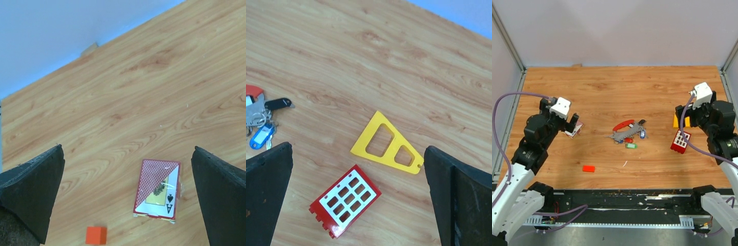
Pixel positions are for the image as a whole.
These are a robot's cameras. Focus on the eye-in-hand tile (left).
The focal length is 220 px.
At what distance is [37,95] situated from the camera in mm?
594

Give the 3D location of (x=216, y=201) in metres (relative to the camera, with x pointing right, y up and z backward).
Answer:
(0.046, -0.038, -0.105)

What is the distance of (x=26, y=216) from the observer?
96 mm

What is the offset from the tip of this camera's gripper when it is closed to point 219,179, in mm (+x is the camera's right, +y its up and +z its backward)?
(42, -8, 45)

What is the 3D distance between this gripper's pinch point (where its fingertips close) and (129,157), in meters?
0.27

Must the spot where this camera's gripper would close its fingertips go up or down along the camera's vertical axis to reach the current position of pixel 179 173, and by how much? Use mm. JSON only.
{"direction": "down", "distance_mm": 61}

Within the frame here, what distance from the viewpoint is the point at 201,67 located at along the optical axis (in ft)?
1.49

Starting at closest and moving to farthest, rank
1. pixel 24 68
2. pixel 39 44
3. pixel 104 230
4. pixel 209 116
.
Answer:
pixel 104 230 < pixel 209 116 < pixel 39 44 < pixel 24 68

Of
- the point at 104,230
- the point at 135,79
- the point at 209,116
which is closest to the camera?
the point at 104,230

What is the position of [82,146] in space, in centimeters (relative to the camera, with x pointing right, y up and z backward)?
(-8.3, -4.8, -46.2)

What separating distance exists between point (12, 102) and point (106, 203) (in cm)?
40.8

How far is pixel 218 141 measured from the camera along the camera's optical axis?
1.207ft

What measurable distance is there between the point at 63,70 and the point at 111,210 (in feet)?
1.31

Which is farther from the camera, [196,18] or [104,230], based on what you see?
[196,18]

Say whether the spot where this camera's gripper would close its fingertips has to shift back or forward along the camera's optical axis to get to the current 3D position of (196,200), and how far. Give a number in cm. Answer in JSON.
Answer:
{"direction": "forward", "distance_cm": 18.7}

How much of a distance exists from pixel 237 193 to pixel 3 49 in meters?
0.61

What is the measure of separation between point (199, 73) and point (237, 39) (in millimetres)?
112

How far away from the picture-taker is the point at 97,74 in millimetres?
553

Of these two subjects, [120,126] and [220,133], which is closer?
[220,133]

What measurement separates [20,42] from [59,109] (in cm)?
19.2

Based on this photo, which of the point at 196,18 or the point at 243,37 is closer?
the point at 243,37

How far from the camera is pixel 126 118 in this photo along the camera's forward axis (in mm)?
457

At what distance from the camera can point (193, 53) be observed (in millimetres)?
480

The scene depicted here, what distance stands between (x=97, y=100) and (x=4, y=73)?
28.8 centimetres

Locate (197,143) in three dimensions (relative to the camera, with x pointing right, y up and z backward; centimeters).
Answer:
(12.9, -3.6, -37.9)

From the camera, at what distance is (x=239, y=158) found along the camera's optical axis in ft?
1.12

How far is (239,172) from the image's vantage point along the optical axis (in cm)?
10.2
